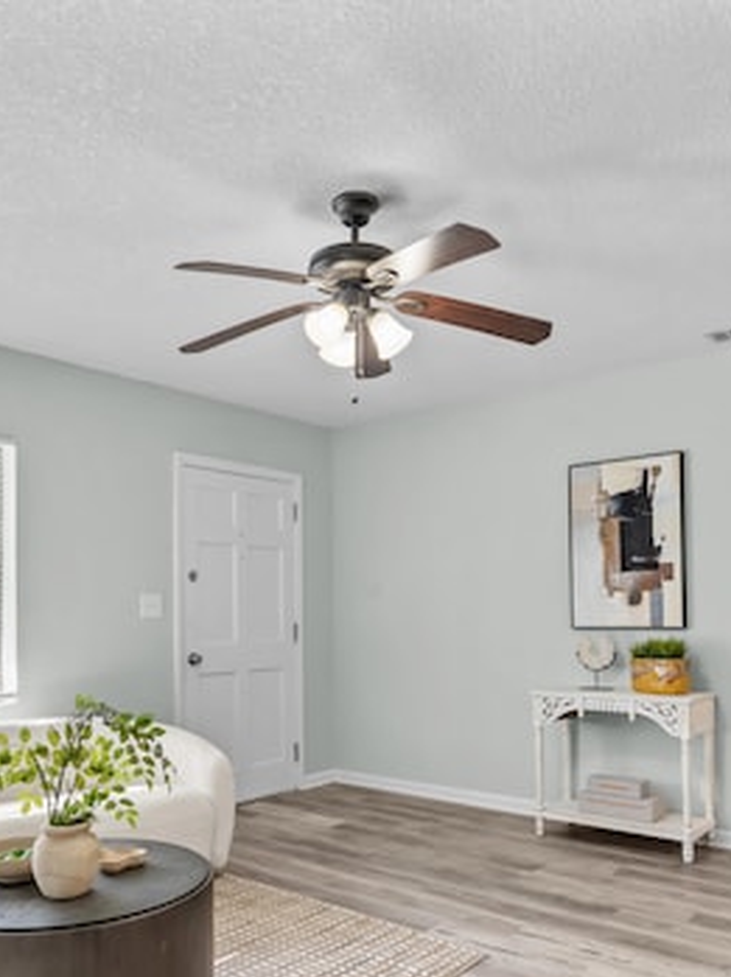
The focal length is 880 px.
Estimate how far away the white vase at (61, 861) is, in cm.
225.6
